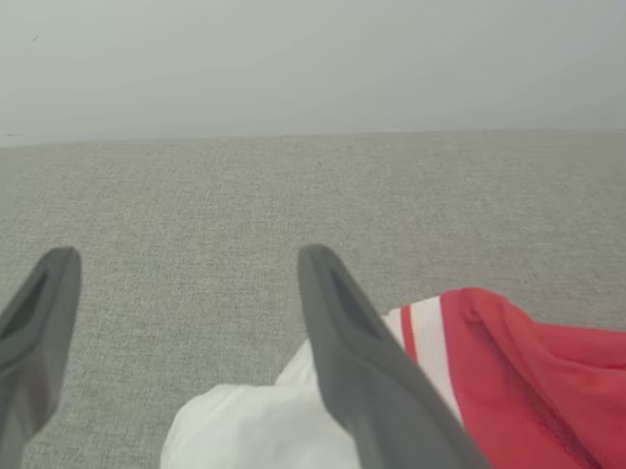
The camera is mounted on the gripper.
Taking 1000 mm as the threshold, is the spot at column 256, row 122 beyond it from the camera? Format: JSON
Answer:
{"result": false}
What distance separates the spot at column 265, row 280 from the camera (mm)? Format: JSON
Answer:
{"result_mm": 272}
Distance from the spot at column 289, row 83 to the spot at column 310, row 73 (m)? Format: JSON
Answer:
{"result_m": 0.024}
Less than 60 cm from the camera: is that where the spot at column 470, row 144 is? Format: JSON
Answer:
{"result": true}
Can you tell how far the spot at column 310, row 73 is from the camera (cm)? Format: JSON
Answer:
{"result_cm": 57.3}
